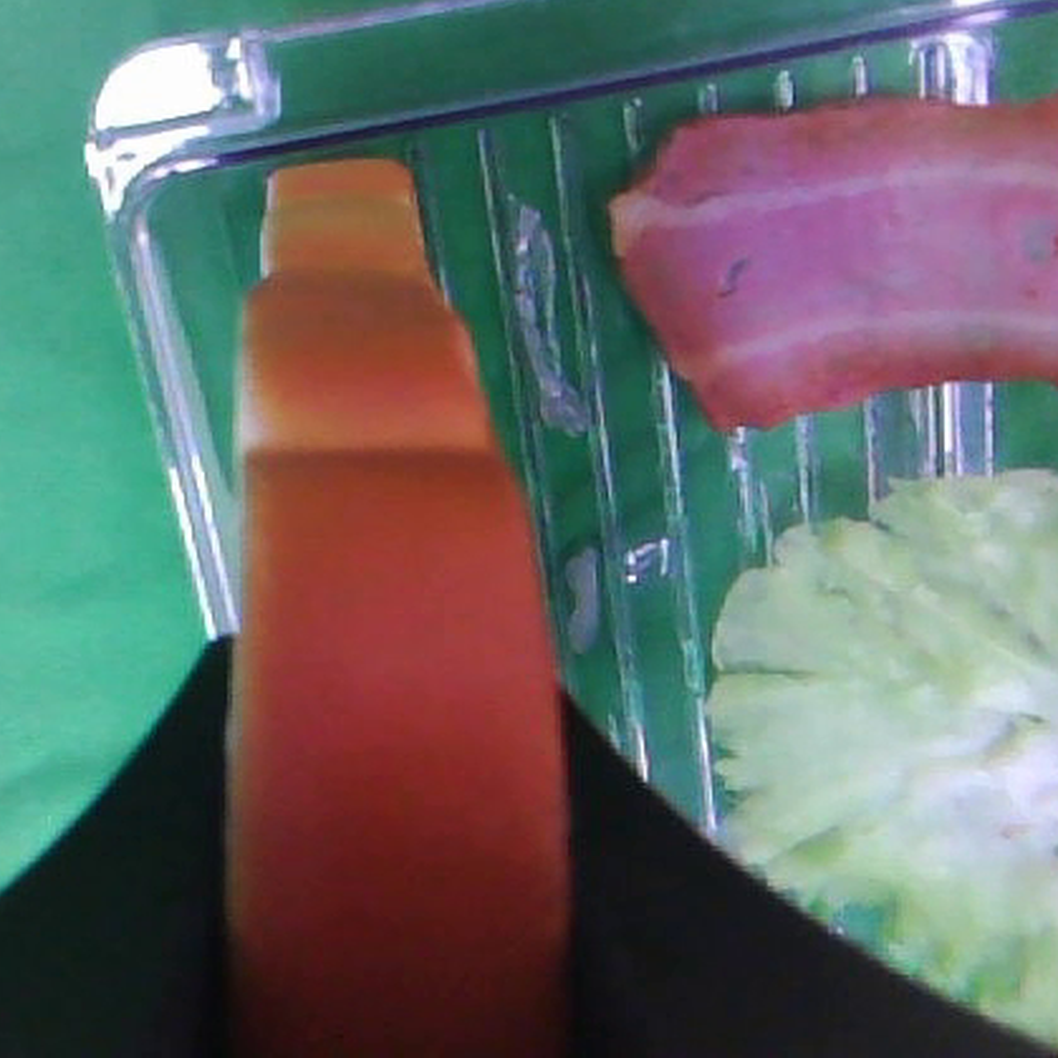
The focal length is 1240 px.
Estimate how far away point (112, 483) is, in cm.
20.5
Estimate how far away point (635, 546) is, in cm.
21.0
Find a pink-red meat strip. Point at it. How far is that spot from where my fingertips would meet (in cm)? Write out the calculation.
Where the fingertips would meet: pixel (357, 724), depth ≈ 12.1 cm
Pink-red meat strip: pixel (826, 256), depth ≈ 19.1 cm
Ahead = object depth − fingertip depth = 19.1 − 12.1 = 7.0 cm
Right of the fingertips ≈ 7.2 cm
Down from the fingertips ≈ -5.3 cm
Distance = √(ahead² + right² + down²) = √(7.0² + 7.2² + (-5.3)²) = 11.4 cm
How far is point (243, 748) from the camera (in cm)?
7.4
